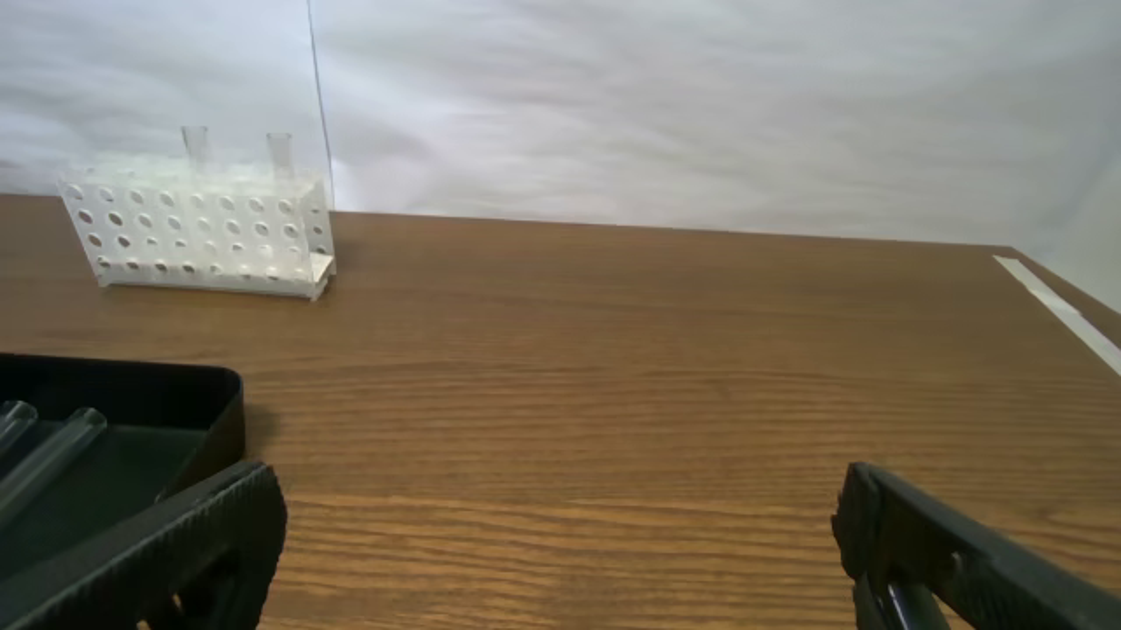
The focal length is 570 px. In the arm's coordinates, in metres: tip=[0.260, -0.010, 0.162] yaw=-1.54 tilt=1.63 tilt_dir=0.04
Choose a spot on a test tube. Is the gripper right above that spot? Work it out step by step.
Test tube: at (48, 461)
Where the gripper would land: below the image
Gap right in the image ≈ -0.271 m
Gap up in the image ≈ 0.130 m
Image right, in the arm's axes = (cos(yaw), sin(yaw)) = (cos(-1.54), sin(-1.54)) = (0.031, -1.000)
Image up, in the arm's axes = (-sin(yaw), cos(yaw)) = (1.000, 0.031)
Move = gap right × image right + gap up × image up = -0.271 × (0.031, -1.000) + 0.130 × (1.000, 0.031) = (0.122, 0.275) m
New position = tip + move = (0.260, -0.010) + (0.122, 0.275) = (0.382, 0.265) m
Distance to move = √(0.122² + 0.275²) = 0.301 m
Lined up (within 0.02 m)? 0.301 ≥ 0.02, so no
